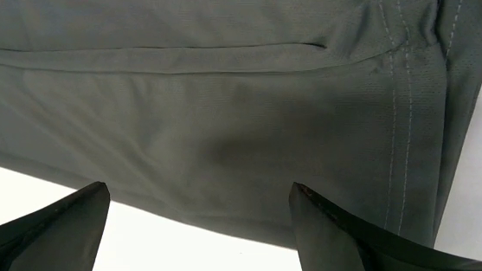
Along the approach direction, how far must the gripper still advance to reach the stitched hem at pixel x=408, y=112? 0.026 metres
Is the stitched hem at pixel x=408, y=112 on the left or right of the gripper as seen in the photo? Right
